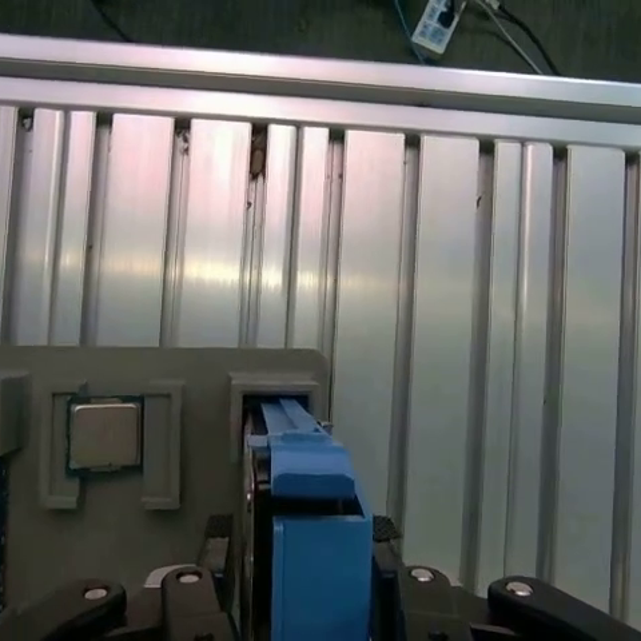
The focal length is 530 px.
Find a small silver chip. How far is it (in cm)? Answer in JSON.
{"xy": [103, 428], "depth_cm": 24.7}
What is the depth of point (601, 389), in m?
0.275
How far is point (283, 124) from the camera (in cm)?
27.5
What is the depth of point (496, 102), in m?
0.278
